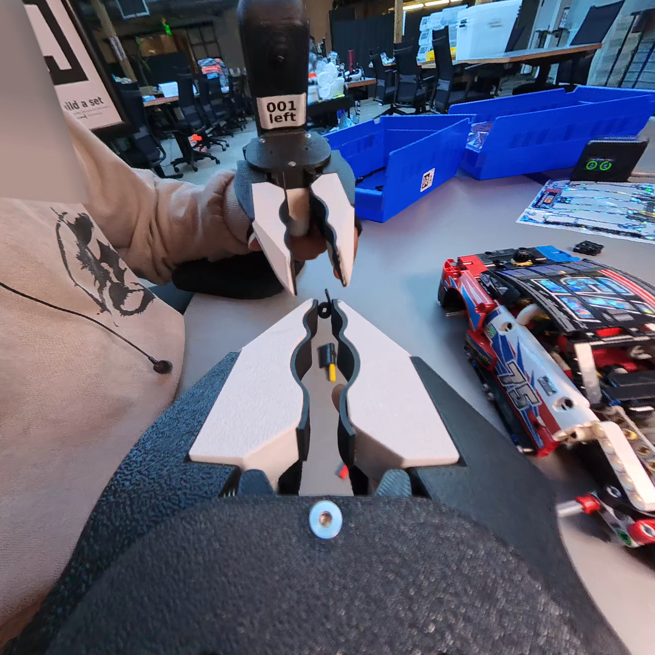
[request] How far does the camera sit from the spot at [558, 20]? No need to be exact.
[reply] 4.4 m
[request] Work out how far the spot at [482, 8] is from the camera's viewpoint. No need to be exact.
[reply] 2.9 m
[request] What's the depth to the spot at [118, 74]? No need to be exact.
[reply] 4.9 m
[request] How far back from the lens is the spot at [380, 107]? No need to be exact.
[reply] 4.8 m
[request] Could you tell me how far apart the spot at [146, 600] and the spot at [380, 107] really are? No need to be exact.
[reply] 6.3 m
